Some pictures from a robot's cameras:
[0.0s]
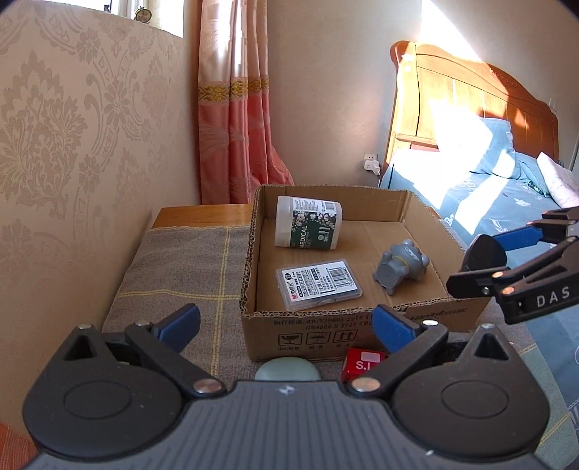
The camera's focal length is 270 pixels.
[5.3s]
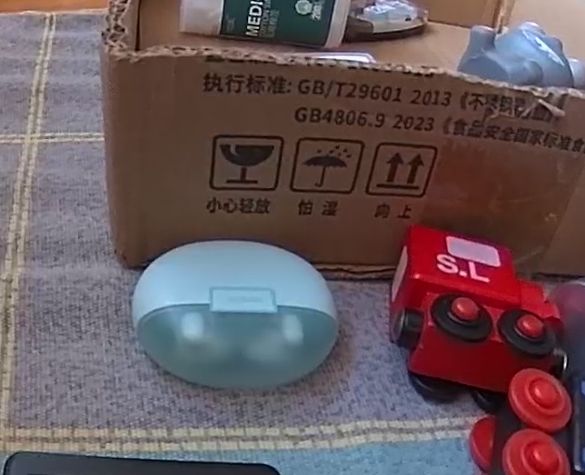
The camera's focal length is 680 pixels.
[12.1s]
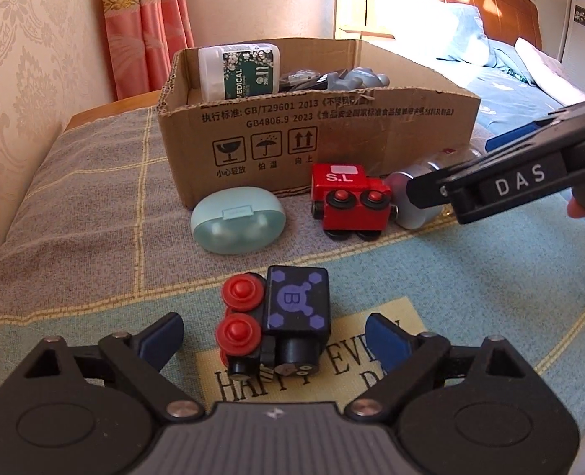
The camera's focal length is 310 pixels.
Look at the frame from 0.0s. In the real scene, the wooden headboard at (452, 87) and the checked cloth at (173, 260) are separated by 159 cm, point to point.
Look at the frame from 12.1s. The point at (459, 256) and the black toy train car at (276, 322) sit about 14 cm from each other.
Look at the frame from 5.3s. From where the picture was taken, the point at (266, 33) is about 33 cm away.
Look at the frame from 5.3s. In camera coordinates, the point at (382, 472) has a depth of 17 cm.
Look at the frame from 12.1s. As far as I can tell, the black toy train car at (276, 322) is 12 cm from the camera.
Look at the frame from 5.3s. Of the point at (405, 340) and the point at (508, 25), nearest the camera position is the point at (405, 340).
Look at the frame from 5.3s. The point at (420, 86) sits 19 cm from the camera.
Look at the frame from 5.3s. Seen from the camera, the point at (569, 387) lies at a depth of 18 cm.
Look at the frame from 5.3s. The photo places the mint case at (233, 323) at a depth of 18 cm.
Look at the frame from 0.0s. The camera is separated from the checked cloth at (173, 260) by 34 cm.
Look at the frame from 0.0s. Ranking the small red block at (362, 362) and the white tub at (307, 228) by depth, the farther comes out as the white tub.
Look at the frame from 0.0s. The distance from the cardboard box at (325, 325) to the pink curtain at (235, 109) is 75 cm.
